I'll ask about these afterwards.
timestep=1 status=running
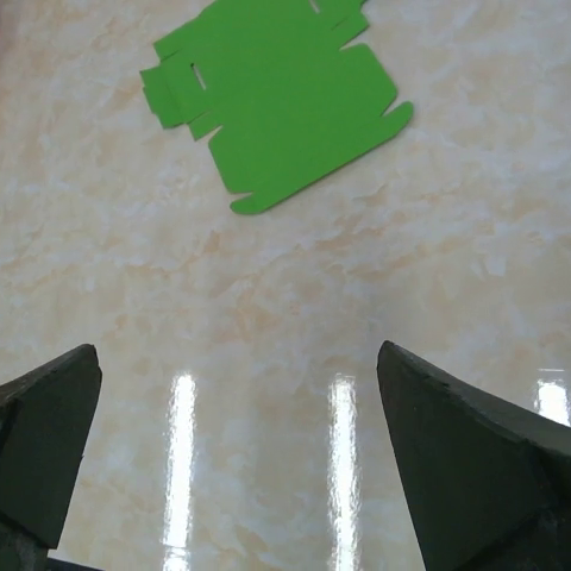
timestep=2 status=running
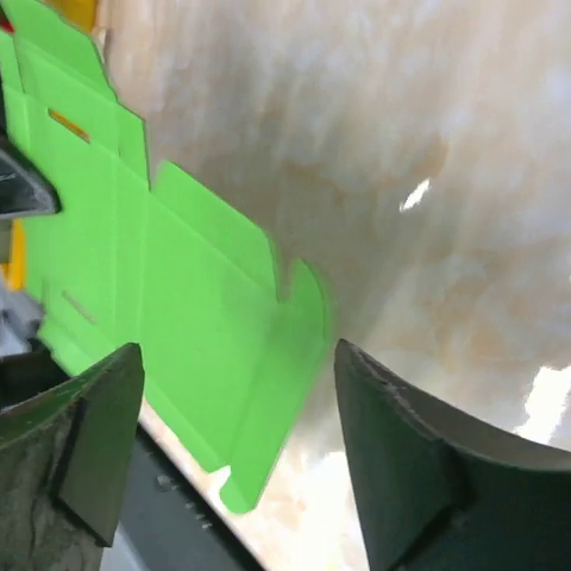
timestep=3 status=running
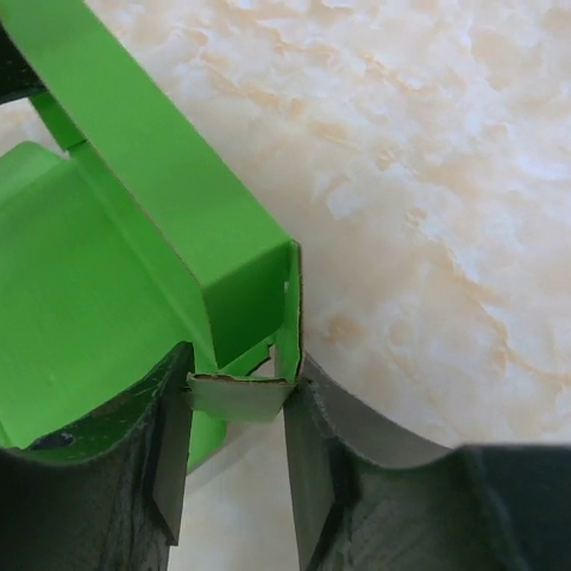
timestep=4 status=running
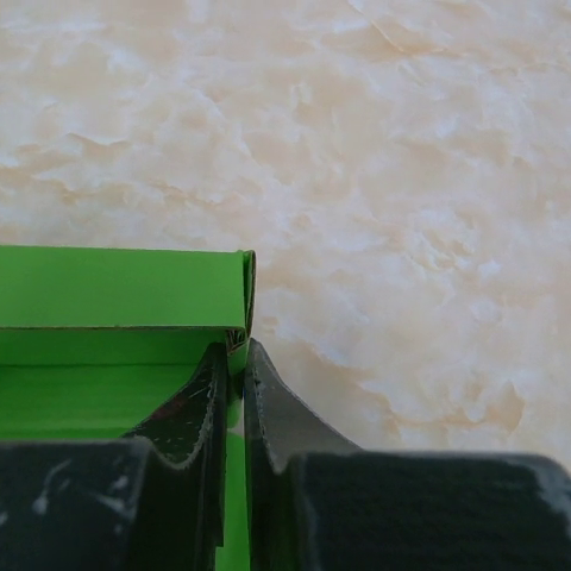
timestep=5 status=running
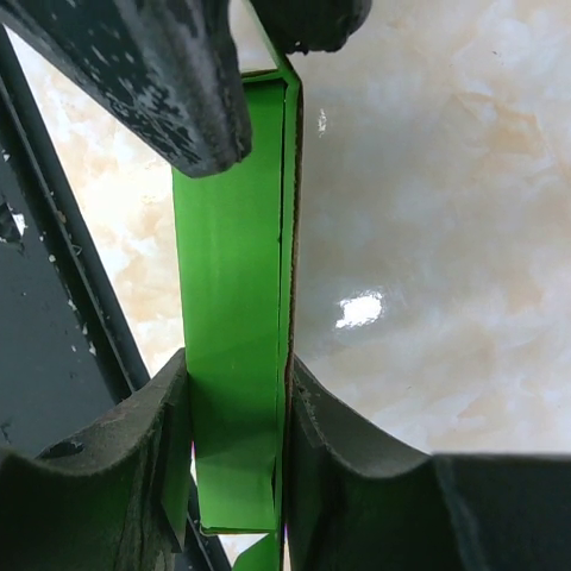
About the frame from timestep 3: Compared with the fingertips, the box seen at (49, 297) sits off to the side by 8cm to the left.
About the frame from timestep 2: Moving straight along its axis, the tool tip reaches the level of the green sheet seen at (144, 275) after 7cm.
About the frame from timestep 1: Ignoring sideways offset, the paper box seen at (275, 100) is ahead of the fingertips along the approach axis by 31cm.
